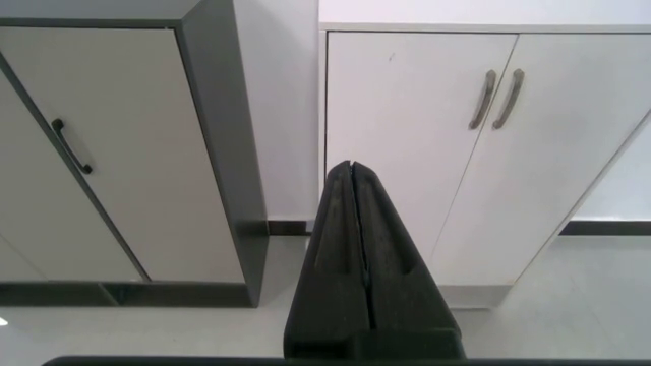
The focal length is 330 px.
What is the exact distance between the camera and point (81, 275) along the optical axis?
841mm

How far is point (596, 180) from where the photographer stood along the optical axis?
586 mm

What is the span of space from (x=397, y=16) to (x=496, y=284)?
72.4 cm

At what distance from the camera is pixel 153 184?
0.605 metres

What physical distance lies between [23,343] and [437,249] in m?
1.100

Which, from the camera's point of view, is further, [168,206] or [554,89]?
[168,206]

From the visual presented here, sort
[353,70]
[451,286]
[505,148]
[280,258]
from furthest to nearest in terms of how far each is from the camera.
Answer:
[280,258] → [451,286] → [505,148] → [353,70]

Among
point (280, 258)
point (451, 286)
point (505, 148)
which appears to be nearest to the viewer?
point (505, 148)

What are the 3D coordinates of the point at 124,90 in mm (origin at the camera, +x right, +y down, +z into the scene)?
(-280, -138, 476)

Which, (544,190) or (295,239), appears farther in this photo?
(295,239)

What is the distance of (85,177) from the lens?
0.598 meters

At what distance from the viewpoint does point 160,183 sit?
0.605m

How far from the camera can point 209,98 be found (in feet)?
1.695

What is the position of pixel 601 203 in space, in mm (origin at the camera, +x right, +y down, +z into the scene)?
(921, 51, 1094)

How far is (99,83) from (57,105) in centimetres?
8.7

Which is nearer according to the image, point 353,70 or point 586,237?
point 353,70

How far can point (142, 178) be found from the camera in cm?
59.6

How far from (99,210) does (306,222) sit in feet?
1.955

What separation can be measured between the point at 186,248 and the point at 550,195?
0.744 m

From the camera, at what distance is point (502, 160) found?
0.561 meters

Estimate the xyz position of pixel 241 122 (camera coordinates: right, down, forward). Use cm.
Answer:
(-17.6, -14.3, 73.4)

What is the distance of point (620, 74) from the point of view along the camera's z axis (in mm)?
452

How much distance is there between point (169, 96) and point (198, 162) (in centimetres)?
12.3
